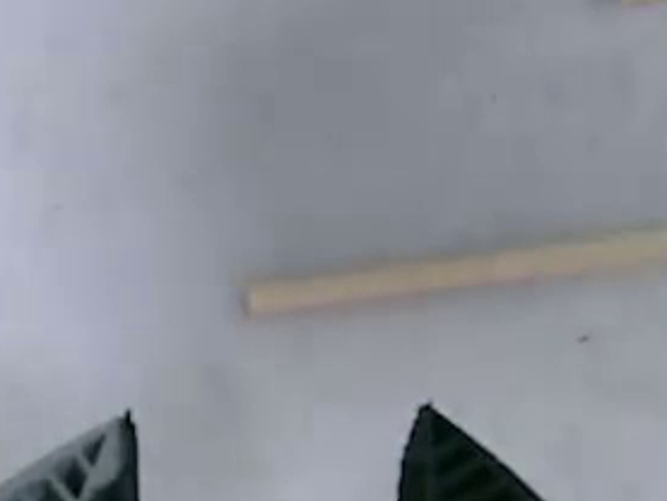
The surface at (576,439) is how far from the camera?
Its depth is about 16.6 centimetres.

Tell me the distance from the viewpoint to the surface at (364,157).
I'd estimate 17.7 centimetres.

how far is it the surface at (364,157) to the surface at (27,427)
They're about 6.9 centimetres apart.

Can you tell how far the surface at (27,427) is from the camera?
Estimated at 16.9 centimetres.

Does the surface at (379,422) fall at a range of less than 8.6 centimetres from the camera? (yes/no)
no

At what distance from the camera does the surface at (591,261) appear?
Looks like 17.1 centimetres.

